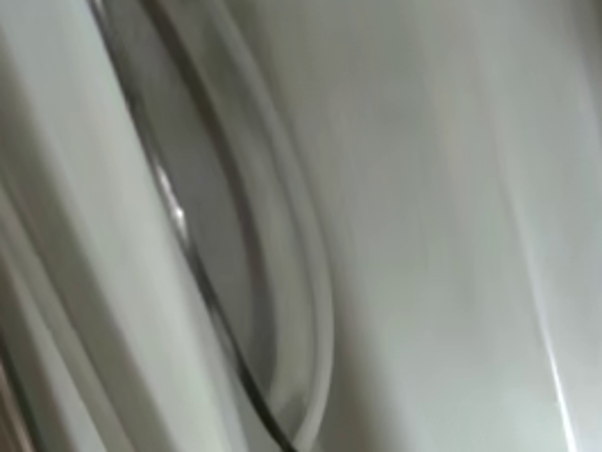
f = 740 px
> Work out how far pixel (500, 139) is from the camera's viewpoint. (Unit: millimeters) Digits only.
214
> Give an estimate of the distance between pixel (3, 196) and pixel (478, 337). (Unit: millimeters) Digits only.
150
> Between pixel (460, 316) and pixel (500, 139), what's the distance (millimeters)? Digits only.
53
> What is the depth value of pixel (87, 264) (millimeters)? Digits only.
226
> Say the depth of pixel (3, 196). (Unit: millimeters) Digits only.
222
